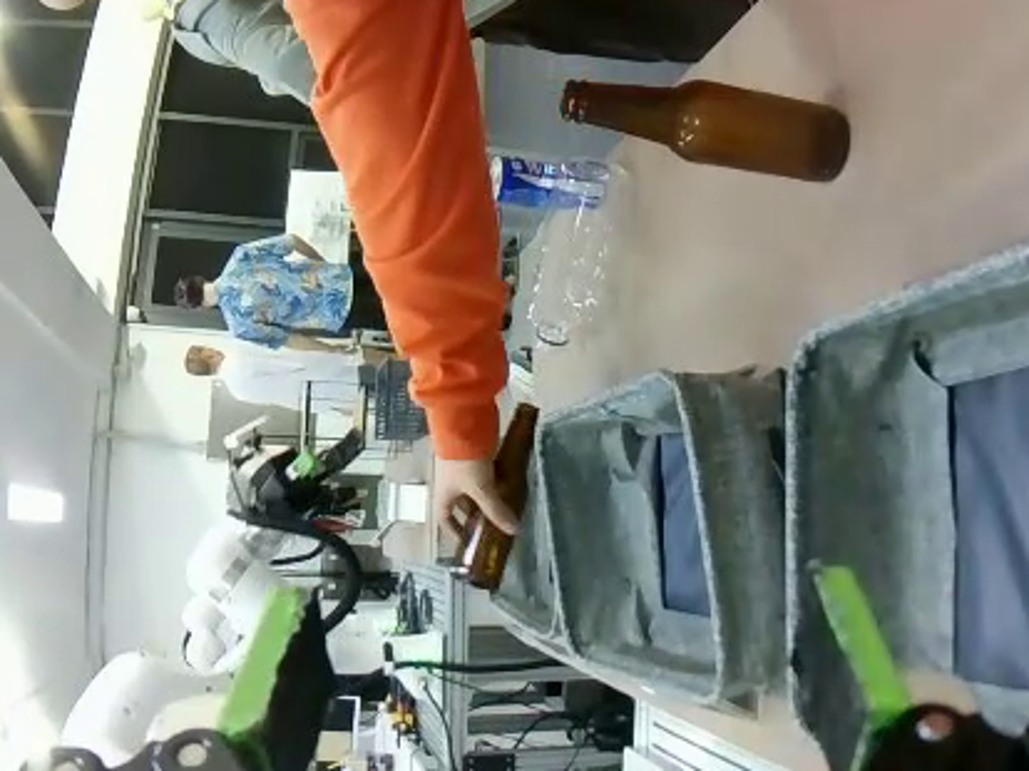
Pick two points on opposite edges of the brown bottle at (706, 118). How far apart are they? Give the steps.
Actual size ≈ 5.3 cm
Endpoints: (699, 163), (713, 82)
Size in the image = √((713 - 699)² + (163 - 82)²) = 82 px
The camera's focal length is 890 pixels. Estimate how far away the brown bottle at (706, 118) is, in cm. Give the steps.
Distance from the camera = focal length · actual size / size in the image = 890 · 5.3 / 82 = 57.5 cm
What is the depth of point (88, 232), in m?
5.30
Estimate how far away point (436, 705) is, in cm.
233.8
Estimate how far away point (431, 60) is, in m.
0.64
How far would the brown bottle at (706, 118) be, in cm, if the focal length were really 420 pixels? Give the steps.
Distance from the camera = focal length · actual size / size in the image = 420 · 5.3 / 82 = 27.1 cm
